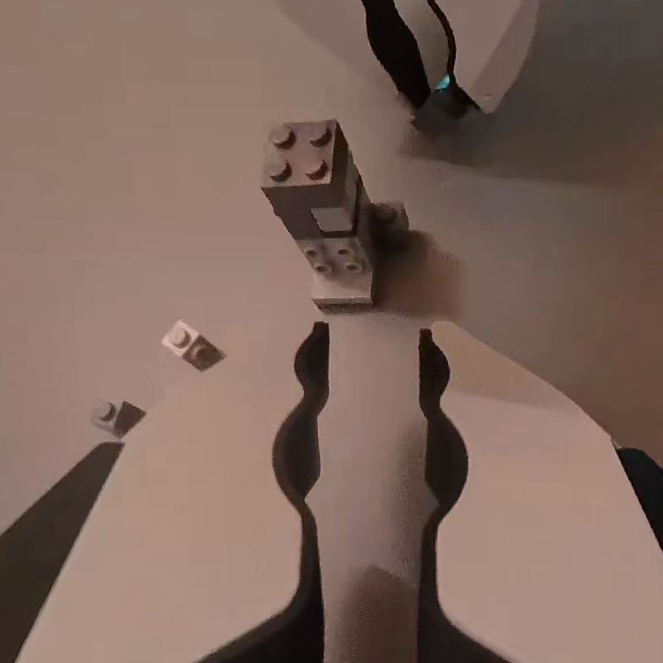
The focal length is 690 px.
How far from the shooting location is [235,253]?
20.3 cm

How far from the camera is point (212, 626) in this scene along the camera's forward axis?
0.223ft

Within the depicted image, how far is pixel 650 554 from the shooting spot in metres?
0.075

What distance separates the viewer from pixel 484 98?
0.587 ft

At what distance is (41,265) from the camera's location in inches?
8.74

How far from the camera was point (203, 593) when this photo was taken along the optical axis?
7.2 centimetres

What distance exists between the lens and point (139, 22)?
254 mm

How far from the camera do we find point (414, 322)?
17.9 cm
